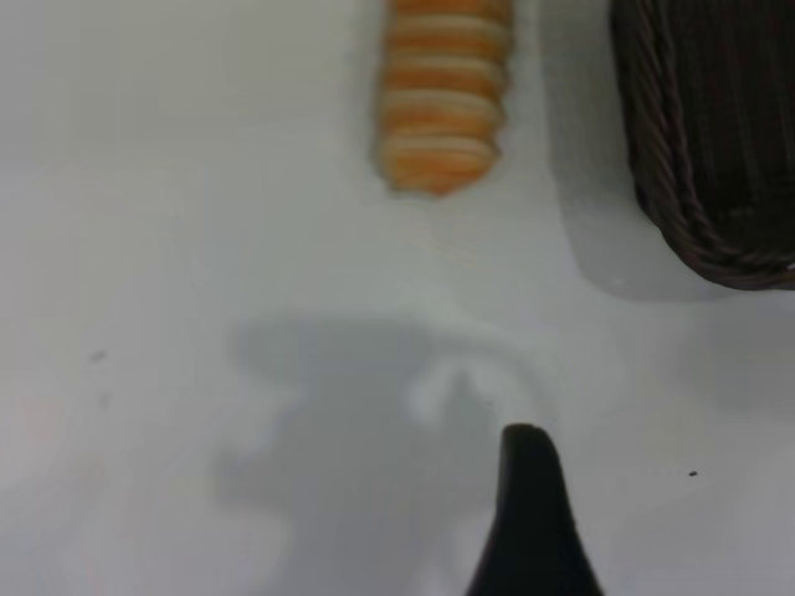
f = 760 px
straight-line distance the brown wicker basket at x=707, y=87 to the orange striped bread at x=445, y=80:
14 centimetres
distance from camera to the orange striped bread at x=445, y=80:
36 centimetres
